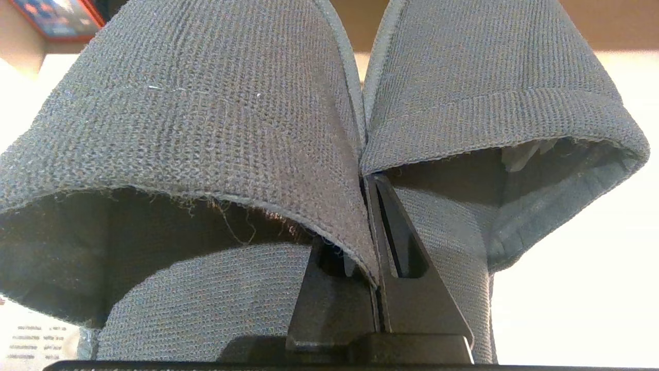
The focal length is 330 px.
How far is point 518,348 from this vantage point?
1.920 feet

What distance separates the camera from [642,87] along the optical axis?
0.716m

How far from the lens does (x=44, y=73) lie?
663mm

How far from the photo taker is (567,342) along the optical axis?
58.6 cm

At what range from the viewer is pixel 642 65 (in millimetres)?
730

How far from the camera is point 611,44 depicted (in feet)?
2.444

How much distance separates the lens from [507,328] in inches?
22.97

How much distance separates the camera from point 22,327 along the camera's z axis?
37.7 centimetres

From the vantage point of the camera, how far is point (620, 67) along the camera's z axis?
0.729 meters
